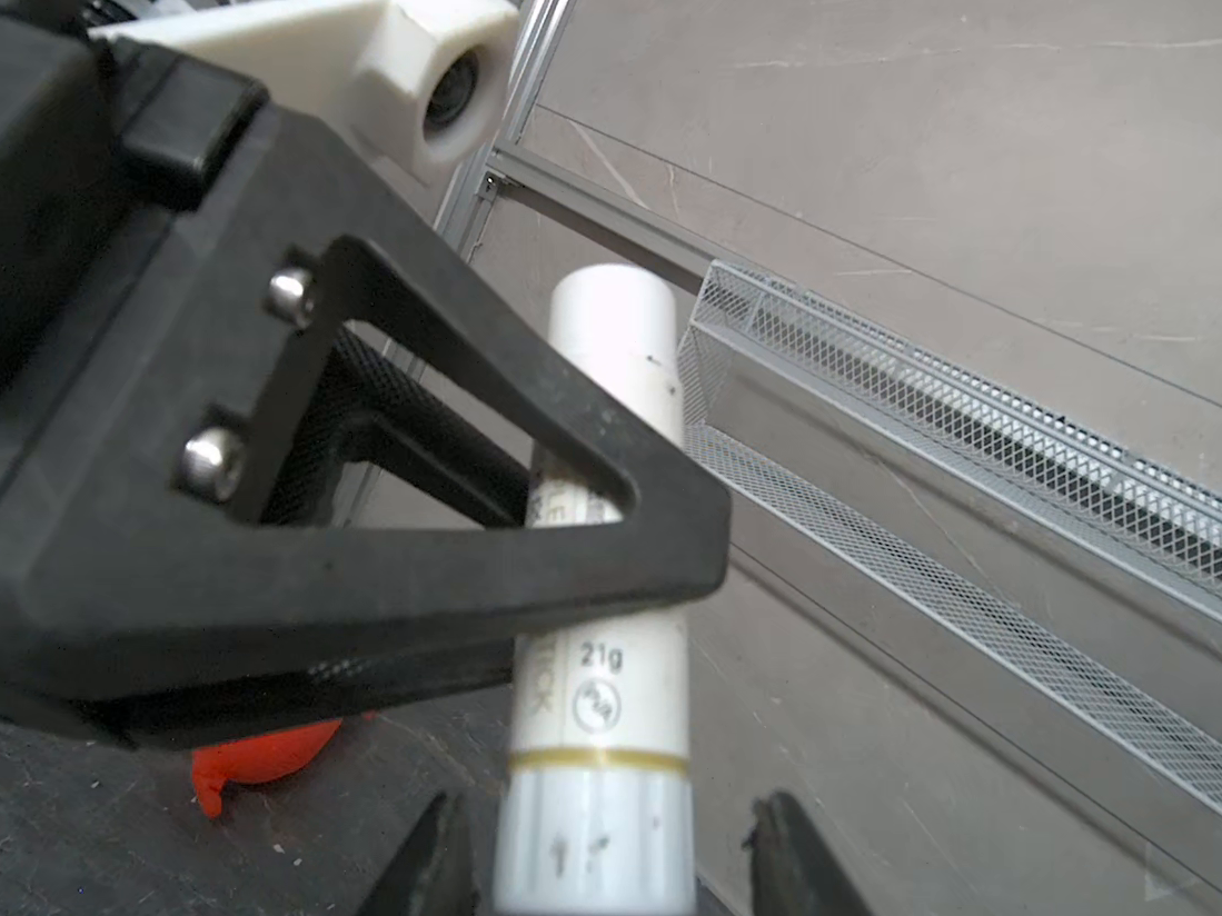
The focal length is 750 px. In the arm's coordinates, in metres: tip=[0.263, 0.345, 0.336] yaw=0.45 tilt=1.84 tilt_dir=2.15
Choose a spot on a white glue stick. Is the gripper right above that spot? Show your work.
White glue stick: pixel (593, 856)
Where the gripper would land: (608, 823)
Error right in the image ≈ -0.002 m
Error up in the image ≈ -0.007 m
Image right, in the arm's axes = (cos(yaw), sin(yaw)) = (cos(0.45), sin(0.45)) = (0.900, 0.435)
Image up, in the arm's axes = (-sin(yaw), cos(yaw)) = (-0.435, 0.900)
Move = error right * image right + error up * image up = -0.002 * (0.900, 0.435) + (-0.007) * (-0.435, 0.900) = (0.001, -0.007) m
Goal = tip + move = (0.263, 0.345) + (0.001, -0.007) = (0.264, 0.338) m
Length of the move = sqrt(0.001^2 + (-0.007)^2) = 0.007 m
Lined up (within 0.02 m)? 0.007 < 0.02, so yes
